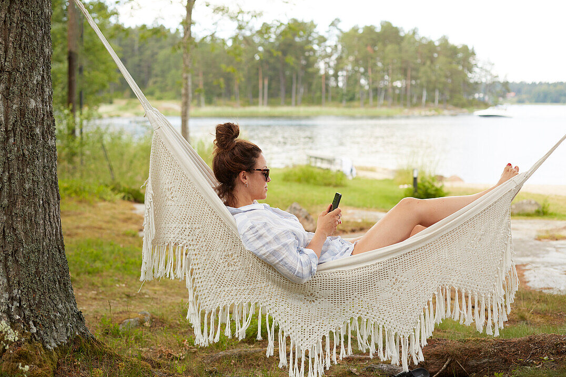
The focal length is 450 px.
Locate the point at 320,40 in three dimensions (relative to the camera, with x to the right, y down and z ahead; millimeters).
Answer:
(2732, -10895, 33256)

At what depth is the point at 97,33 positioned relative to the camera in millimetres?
1836

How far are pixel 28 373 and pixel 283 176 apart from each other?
7.98m

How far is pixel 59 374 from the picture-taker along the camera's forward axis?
1.49m

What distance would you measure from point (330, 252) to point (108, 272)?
214cm

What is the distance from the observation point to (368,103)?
36.4 m

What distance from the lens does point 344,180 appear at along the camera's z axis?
9.17 m

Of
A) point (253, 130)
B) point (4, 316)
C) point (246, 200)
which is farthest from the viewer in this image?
point (253, 130)

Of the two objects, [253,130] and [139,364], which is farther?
[253,130]

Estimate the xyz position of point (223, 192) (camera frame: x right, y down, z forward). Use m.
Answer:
(-0.24, 0.02, 1.84)

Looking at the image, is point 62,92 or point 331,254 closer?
point 331,254

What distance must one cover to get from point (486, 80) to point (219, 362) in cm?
3482

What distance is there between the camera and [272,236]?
5.03ft

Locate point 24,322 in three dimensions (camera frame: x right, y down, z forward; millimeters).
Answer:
(-864, 447, 1509)

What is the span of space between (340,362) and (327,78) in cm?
3517

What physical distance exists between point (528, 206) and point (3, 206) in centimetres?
645

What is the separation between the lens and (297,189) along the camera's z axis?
794 cm

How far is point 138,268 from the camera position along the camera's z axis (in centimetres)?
351

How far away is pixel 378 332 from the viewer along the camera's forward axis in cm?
171

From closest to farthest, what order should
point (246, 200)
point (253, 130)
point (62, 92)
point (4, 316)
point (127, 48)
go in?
point (4, 316)
point (246, 200)
point (62, 92)
point (253, 130)
point (127, 48)

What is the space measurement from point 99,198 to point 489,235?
17.0ft

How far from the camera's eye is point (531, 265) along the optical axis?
3.58 metres

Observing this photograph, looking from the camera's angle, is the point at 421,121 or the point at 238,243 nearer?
the point at 238,243
